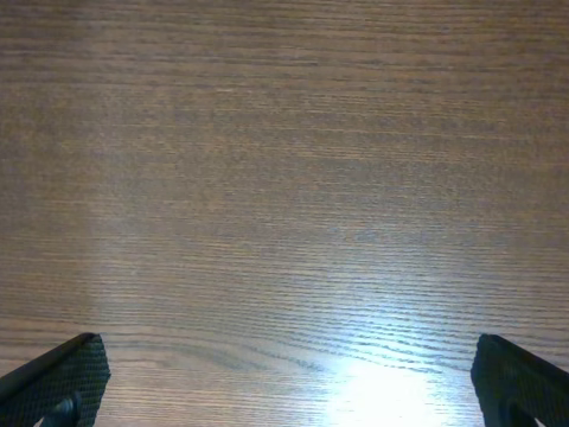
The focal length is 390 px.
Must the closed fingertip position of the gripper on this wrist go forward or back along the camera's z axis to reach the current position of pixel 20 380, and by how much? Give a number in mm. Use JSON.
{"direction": "back", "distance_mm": 27}

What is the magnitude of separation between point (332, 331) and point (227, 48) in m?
0.178

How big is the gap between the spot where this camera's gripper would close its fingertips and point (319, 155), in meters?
0.142

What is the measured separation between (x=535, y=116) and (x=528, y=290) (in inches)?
4.10

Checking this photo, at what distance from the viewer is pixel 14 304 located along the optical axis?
240mm

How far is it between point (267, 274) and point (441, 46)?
6.35 inches

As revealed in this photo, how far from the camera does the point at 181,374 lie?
248 millimetres

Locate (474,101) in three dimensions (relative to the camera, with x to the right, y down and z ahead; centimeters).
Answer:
(10.6, -6.2, 21.2)

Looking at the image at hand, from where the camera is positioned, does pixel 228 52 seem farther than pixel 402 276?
No

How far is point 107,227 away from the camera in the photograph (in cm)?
22.9

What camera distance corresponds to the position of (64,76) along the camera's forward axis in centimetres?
21.1

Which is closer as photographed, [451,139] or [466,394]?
[451,139]

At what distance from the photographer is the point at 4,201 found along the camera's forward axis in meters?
0.226

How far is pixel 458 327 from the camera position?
0.789ft

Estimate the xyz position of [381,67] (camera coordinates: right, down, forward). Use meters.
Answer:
(0.053, -0.080, 0.209)

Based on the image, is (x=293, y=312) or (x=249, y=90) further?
(x=293, y=312)

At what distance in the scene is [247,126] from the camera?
21.6 cm

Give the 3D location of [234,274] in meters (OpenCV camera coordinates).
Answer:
(-0.030, 0.037, 0.234)

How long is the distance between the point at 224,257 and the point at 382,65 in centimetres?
14.1

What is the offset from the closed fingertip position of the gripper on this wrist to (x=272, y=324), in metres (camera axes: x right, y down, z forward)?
(-0.008, 0.035, 0.146)

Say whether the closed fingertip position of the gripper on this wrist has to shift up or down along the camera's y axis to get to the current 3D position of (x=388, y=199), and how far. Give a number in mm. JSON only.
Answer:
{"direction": "up", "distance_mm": 42}

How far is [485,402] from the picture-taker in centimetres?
8.9

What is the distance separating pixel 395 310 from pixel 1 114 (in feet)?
0.844

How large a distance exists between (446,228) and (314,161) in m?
0.088

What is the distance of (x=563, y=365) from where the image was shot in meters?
0.246
